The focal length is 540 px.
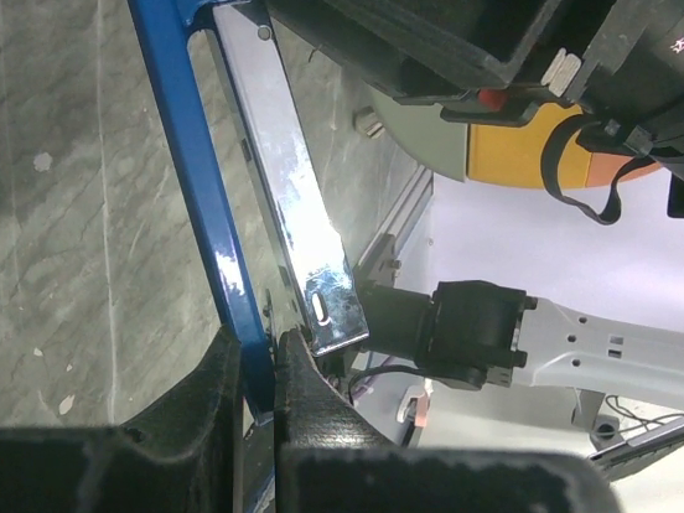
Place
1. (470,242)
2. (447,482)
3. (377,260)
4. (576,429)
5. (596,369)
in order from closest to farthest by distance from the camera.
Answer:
1. (447,482)
2. (596,369)
3. (377,260)
4. (470,242)
5. (576,429)

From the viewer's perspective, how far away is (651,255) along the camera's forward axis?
27.01 inches

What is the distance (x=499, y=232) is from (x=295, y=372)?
68.2cm

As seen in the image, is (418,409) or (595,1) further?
(418,409)

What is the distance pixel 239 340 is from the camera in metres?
0.12

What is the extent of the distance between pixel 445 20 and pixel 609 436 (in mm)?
880

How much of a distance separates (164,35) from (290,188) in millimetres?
46

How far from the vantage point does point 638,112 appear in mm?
165

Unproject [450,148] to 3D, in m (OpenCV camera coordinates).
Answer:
(0.077, -0.078, 0.397)

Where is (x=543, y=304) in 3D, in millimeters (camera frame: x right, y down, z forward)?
(159, 38, 442)

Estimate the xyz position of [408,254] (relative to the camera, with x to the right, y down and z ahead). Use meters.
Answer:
(0.080, -0.002, 0.679)

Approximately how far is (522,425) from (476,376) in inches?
30.07

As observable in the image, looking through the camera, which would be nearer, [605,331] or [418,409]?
[605,331]

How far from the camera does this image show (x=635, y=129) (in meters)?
0.17

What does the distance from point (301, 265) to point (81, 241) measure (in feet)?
0.34

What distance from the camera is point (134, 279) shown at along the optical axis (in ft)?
0.75

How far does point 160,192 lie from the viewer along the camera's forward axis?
0.23 m

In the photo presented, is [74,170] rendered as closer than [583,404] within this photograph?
Yes

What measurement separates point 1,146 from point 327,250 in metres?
0.11

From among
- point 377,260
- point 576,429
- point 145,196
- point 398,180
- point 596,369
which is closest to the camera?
point 145,196

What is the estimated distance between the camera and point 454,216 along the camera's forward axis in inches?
30.00

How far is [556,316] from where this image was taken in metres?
0.43

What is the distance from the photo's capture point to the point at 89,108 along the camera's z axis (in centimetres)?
19.1
